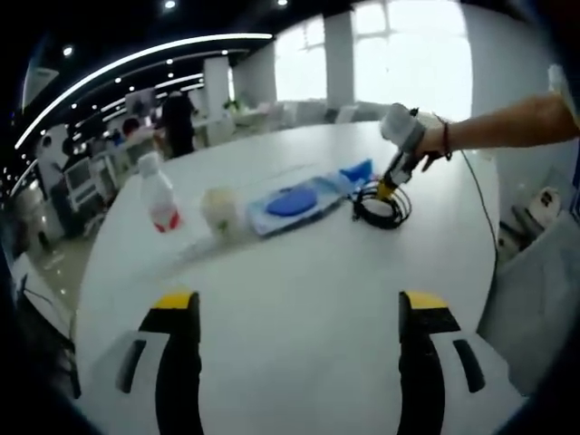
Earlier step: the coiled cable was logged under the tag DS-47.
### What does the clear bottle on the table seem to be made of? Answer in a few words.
Clear plastic

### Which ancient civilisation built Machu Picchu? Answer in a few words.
The Inca

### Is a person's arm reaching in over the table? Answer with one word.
Yes

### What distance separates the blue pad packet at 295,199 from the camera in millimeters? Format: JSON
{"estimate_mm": 393}

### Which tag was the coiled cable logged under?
The coiled cable was logged under the tag DS-47.

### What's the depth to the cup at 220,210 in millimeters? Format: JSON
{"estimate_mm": 269}

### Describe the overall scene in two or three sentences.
A large white table stands in a bright, open office-like room with big windows and strip lights on a dark ceiling. On it are a clear bottle, a pale cup-like container, a blue and white packet and a coil of black cable. An arm reaches in from the right holding a handheld device over the cable, and the jaws of a gripper show at the bottom.

